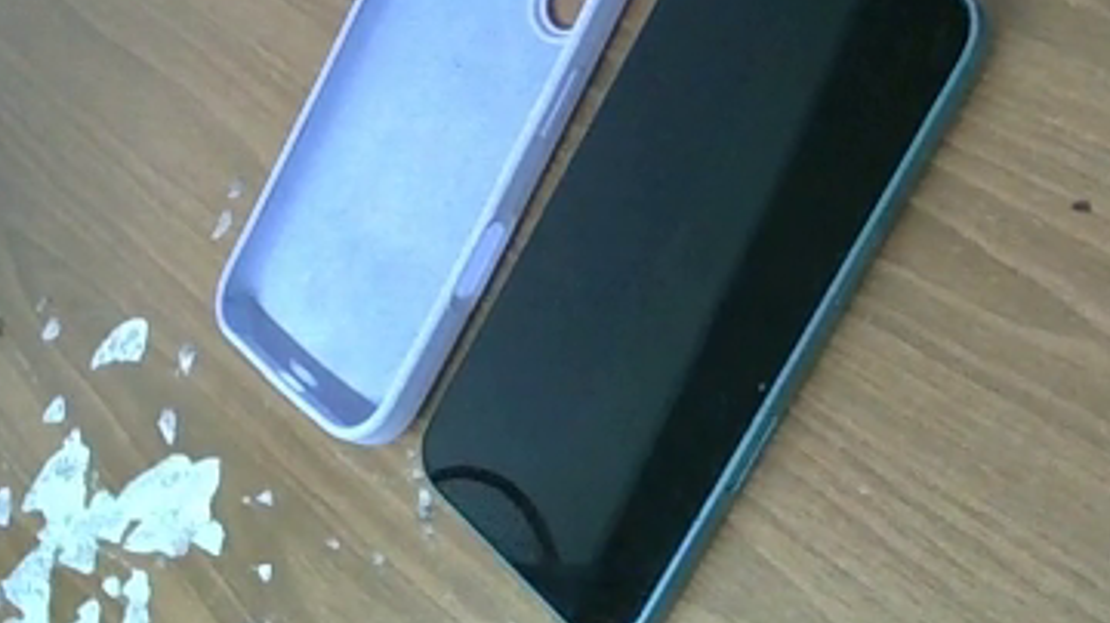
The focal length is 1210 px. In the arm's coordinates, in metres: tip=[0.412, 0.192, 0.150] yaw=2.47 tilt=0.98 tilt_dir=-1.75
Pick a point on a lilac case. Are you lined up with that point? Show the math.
Lilac case: at (436, 134)
Going straight down, the gripper lands at: (1029, 584)
Error right in the image ≈ -0.126 m
Error up in the image ≈ 0.108 m
Image right, in the arm's axes = (cos(yaw), sin(yaw)) = (cos(2.47), sin(2.47)) = (-0.783, 0.622)
Image up, in the arm's axes = (-sin(yaw), cos(yaw)) = (-0.622, -0.783)
Move = error right × image right + error up × image up = -0.126 × (-0.783, 0.622) + 0.108 × (-0.622, -0.783) = (0.031, -0.163) m
Goal = tip + move = (0.412, 0.192) + (0.031, -0.163) = (0.443, 0.029) m
Length of the move = √(0.031² + (-0.163)²) = 0.166 m
Lined up (within 0.02 m)? 0.166 ≥ 0.02, so no
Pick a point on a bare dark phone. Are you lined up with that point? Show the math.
Bare dark phone: at (704, 257)
Going straight down, the gripper lands at: (1029, 584)
Error right in the image ≈ -0.051 m
Error up in the image ≈ 0.063 m
Image right, in the arm's axes = (cos(yaw), sin(yaw)) = (cos(2.47), sin(2.47)) = (-0.783, 0.622)
Image up, in the arm's axes = (-sin(yaw), cos(yaw)) = (-0.622, -0.783)
Move = error right × image right + error up × image up = -0.051 × (-0.783, 0.622) + 0.063 × (-0.622, -0.783) = (0.001, -0.081) m
Goal = tip + move = (0.412, 0.192) + (0.001, -0.081) = (0.413, 0.111) m
Length of the move = √(0.001² + (-0.081)²) = 0.081 m
Lined up (within 0.02 m)? 0.081 ≥ 0.02, so no
